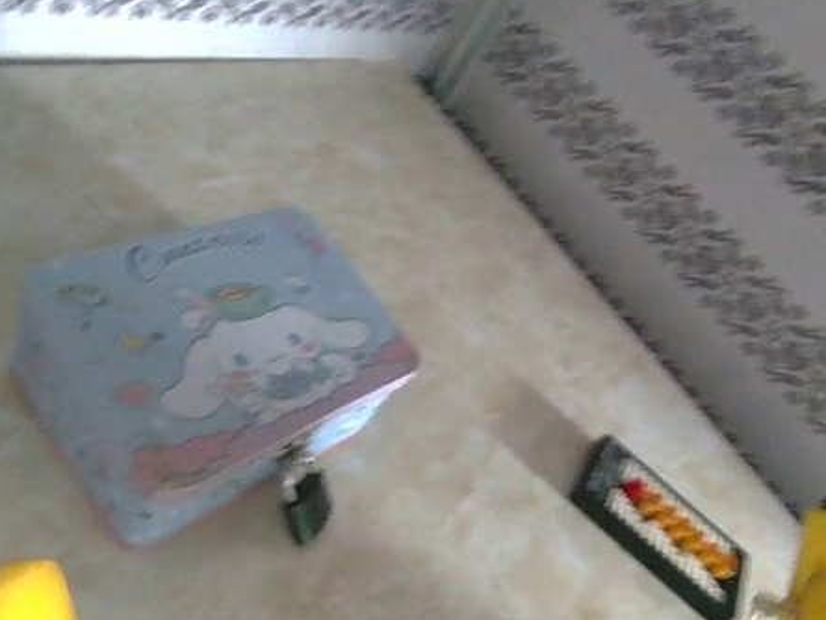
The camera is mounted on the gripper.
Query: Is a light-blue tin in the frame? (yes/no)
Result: Yes.
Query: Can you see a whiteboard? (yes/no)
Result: No.
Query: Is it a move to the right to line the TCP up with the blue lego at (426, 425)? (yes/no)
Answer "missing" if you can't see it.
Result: missing
